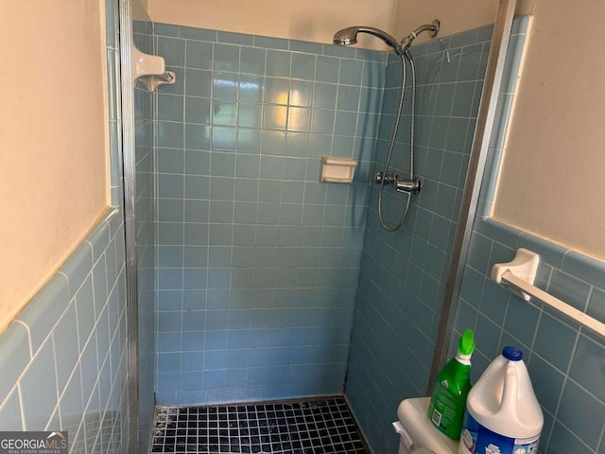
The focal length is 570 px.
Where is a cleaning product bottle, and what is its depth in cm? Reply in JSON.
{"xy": [453, 390], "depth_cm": 145.9}
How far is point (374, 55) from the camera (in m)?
2.222
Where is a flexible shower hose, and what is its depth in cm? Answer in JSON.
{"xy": [393, 139], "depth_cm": 209.7}
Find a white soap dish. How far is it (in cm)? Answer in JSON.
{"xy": [337, 169], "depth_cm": 229.1}
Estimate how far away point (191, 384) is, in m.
2.449
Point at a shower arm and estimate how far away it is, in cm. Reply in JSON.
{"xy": [418, 31], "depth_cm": 191.9}
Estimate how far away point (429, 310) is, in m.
1.891
